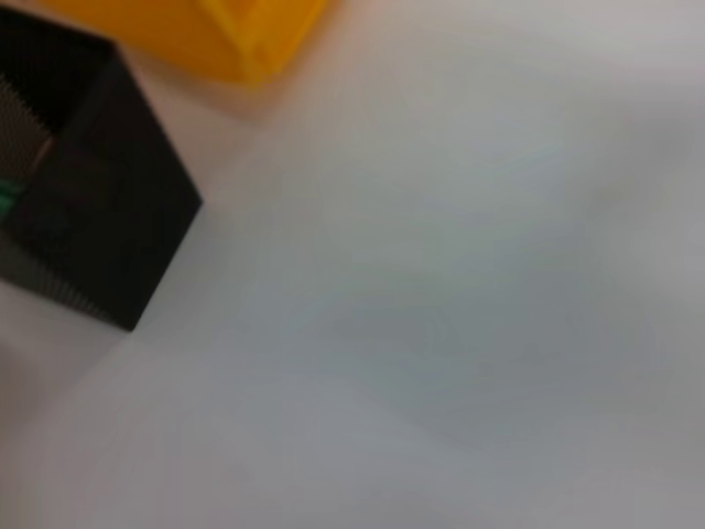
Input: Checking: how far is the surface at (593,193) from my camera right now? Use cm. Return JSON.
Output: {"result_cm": 29.9}
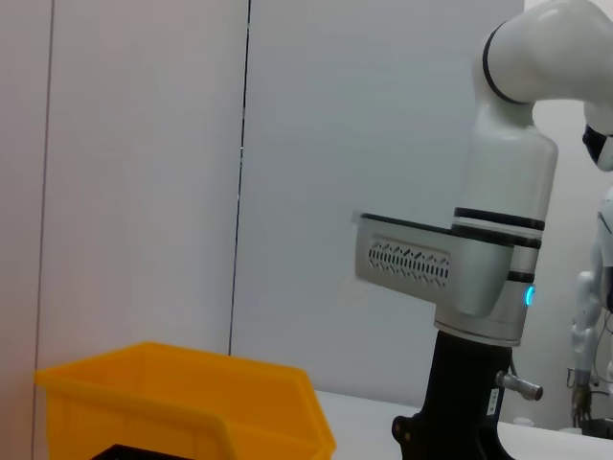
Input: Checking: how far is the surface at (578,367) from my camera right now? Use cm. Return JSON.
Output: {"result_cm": 217.3}
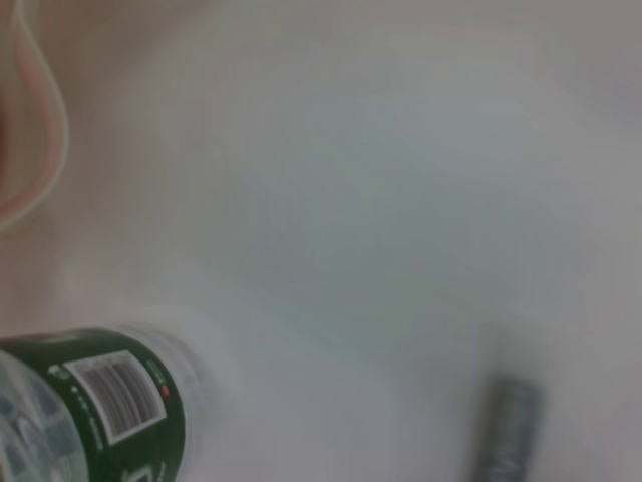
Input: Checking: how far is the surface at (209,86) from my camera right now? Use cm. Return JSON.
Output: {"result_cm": 20.6}
